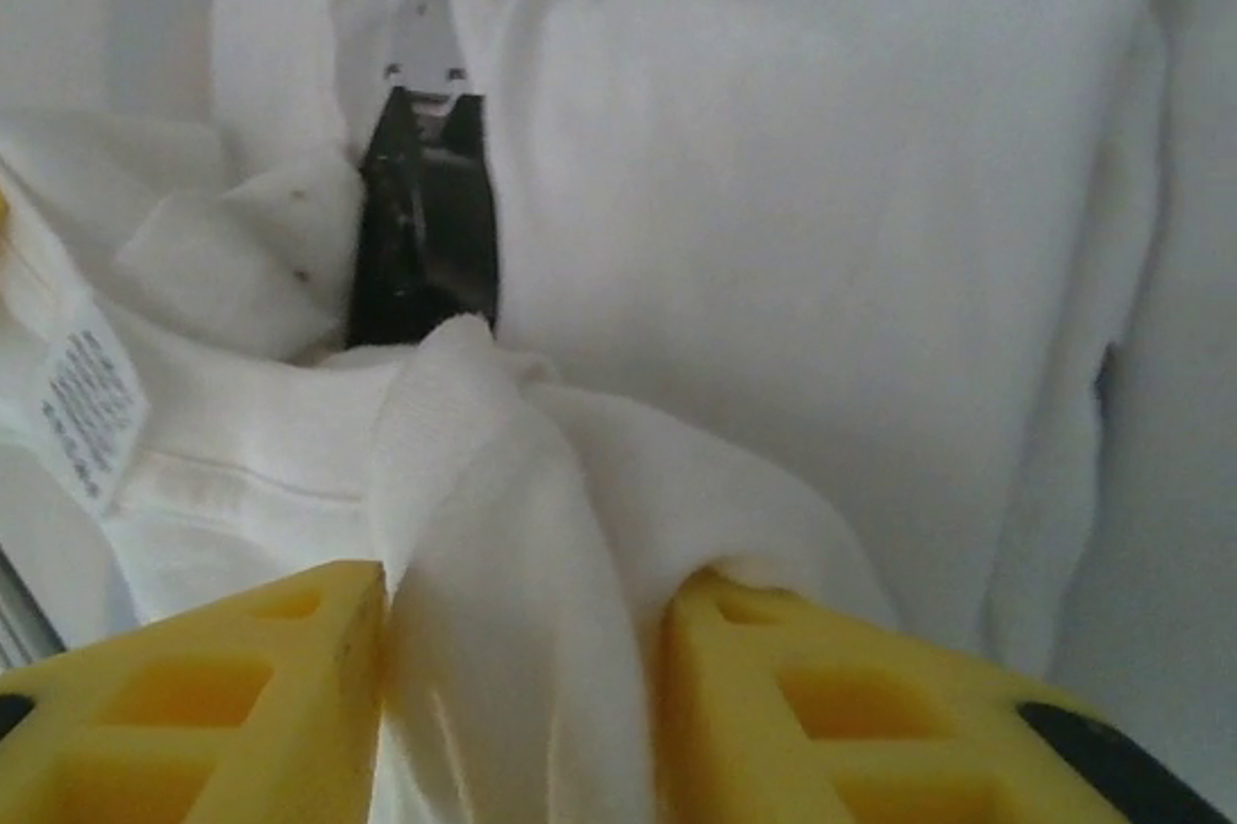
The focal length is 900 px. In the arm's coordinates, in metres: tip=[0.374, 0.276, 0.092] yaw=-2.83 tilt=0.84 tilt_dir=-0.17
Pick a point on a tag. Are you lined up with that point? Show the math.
Tag: pixel (89, 405)
Where the gripper would land if it went straight down: (519, 604)
Offset right in the picture ~ -0.106 m
Offset up in the picture ~ 0.004 m
Picture right, in the arm's axes = (cos(yaw), sin(yaw)) = (cos(-2.83), sin(-2.83)) = (-0.952, -0.307)
Picture up, in the arm's axes = (-sin(yaw), cos(yaw)) = (0.307, -0.952)
Move = offset right * picture right + offset up * picture up = -0.106 * (-0.952, -0.307) + 0.004 * (0.307, -0.952) = (0.102, 0.029) m
New position = tip + move = (0.374, 0.276) + (0.102, 0.029) = (0.476, 0.305) m
Distance to move = sqrt(0.102**2 + 0.029**2) = 0.106 m
Lined up (within 0.02 m)? 0.106 >= 0.02, so no
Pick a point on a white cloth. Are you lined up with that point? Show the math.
White cloth: pixel (825, 200)
Where the gripper would land if it went straight down: (519, 604)
Offset right in the picture ~ -0.005 m (measured parallel to the ground, though from here the point appears right of the landing spot)
Offset up in the picture ~ 0.041 m
Picture right, in the arm's axes = (cos(yaw), sin(yaw)) = (cos(-2.83), sin(-2.83)) = (-0.952, -0.307)
Picture up, in the arm's axes = (-sin(yaw), cos(yaw)) = (0.307, -0.952)
Move = offset right * picture right + offset up * picture up = -0.005 * (-0.952, -0.307) + 0.041 * (0.307, -0.952) = (0.017, -0.037) m
New position = tip + move = (0.374, 0.276) + (0.017, -0.037) = (0.391, 0.239) m
Distance to move = sqrt(0.017**2 + (-0.037)**2) = 0.041 m
Lined up (within 0.02 m)? 0.041 >= 0.02, so no
